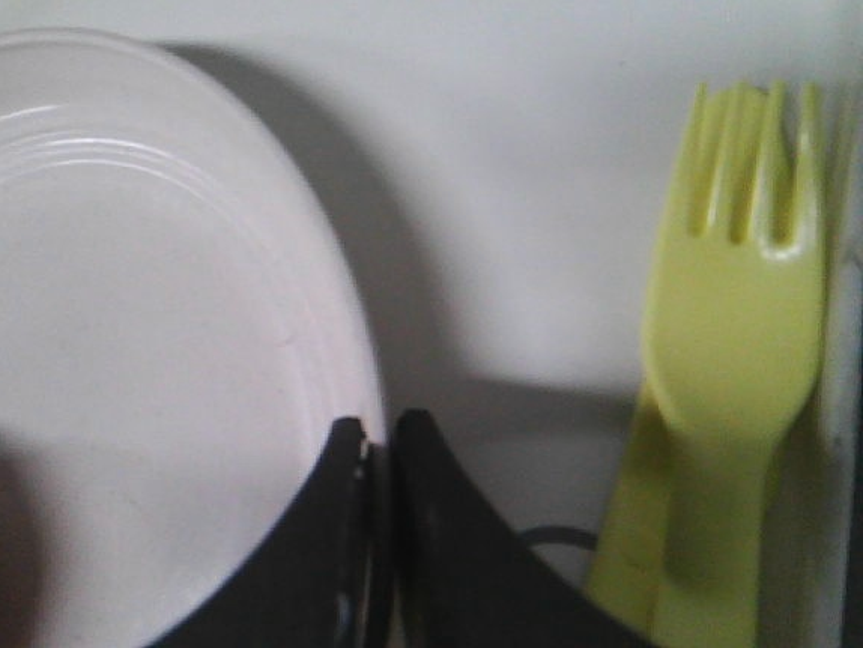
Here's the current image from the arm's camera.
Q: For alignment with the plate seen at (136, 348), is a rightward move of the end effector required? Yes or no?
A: No.
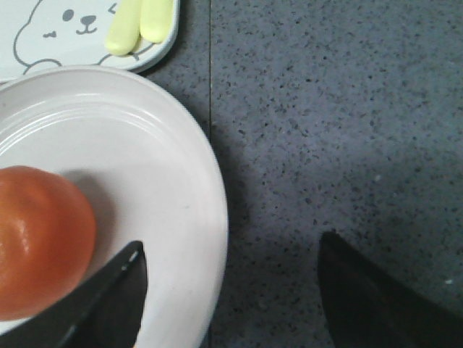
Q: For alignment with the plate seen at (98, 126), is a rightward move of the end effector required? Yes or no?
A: No.
